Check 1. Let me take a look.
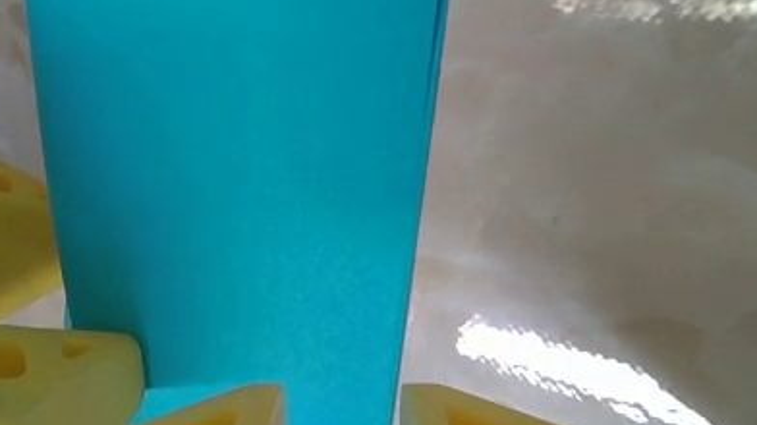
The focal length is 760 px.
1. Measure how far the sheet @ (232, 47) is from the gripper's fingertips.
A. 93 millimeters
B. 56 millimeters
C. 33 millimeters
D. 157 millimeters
B
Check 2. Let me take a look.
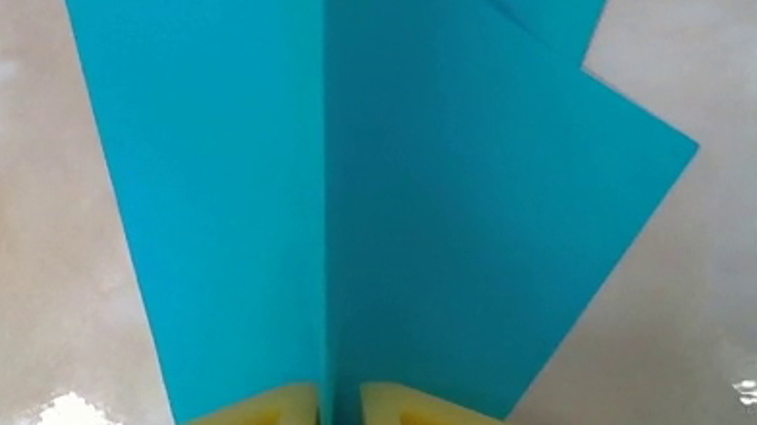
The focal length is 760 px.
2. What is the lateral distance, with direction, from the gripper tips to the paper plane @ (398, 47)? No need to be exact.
Right by 8 millimeters
